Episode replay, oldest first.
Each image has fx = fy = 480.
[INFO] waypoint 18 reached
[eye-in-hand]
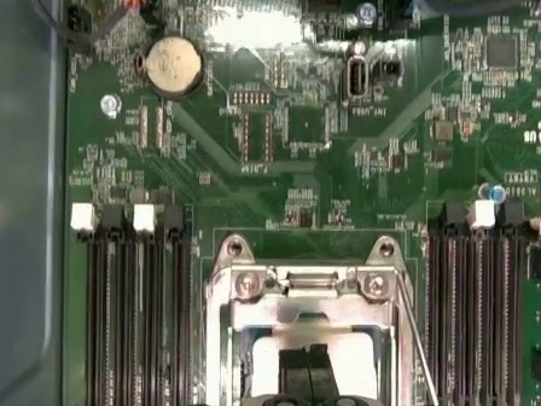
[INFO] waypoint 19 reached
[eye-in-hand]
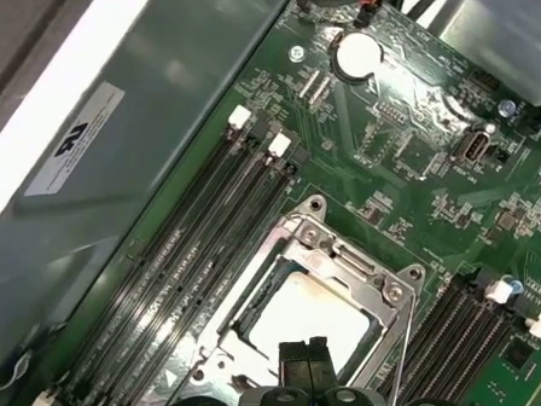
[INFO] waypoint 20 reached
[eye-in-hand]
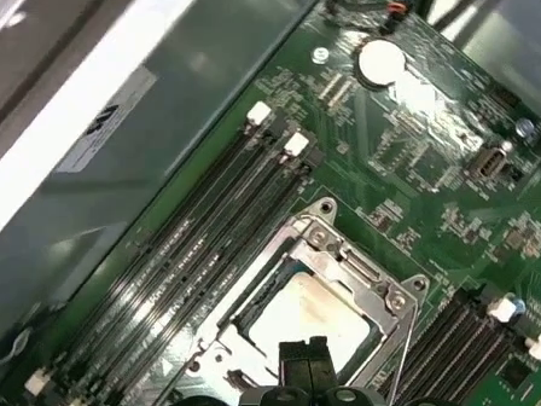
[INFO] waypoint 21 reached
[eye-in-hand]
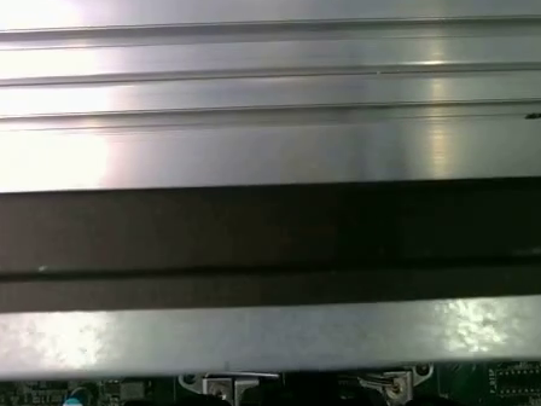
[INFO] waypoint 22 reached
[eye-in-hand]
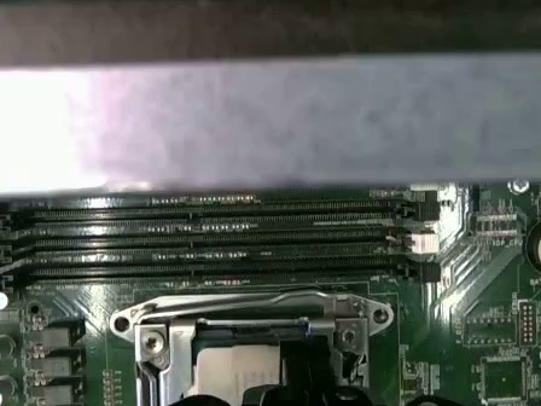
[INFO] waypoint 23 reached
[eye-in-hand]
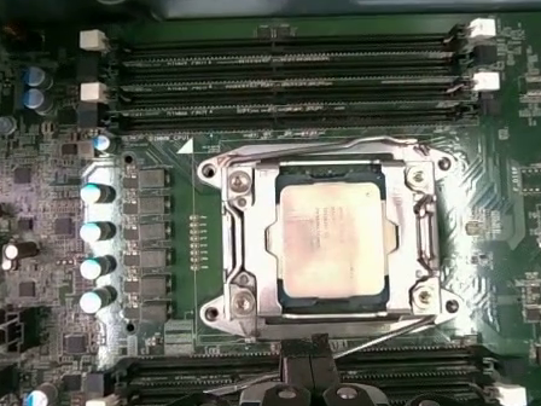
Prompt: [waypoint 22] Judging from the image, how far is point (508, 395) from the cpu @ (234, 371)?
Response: Approx. 4.0 in.

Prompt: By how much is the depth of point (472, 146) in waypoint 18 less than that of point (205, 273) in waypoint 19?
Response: 1.7 in.

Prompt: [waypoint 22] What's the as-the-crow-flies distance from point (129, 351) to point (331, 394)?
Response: Approx. 3.6 in.

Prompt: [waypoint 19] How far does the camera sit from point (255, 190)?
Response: Approx. 8.5 in.

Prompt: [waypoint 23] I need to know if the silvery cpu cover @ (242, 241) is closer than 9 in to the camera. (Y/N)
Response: Y.

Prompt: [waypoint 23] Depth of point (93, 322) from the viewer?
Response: Approx. 7.5 in.

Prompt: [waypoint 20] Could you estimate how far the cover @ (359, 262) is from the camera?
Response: Approx. 8.4 in.

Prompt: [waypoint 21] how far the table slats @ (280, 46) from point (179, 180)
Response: Approx. 3.2 in.

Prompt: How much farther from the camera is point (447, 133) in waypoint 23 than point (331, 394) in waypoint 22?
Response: 2.9 in.

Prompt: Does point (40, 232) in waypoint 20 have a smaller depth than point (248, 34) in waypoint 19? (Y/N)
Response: Y.

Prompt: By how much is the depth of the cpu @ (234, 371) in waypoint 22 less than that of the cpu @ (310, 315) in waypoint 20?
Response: 1.7 in.

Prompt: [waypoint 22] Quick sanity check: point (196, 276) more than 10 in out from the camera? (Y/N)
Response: N.

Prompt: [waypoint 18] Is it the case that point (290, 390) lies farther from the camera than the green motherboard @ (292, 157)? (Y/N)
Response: N.

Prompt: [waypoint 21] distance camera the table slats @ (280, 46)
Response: Approx. 8.9 in.

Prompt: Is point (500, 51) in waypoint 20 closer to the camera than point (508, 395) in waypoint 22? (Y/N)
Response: N.

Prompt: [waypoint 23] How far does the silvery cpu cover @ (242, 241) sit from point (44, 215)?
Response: Approx. 3.1 in.

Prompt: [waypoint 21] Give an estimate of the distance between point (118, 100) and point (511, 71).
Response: Approx. 7.5 in.

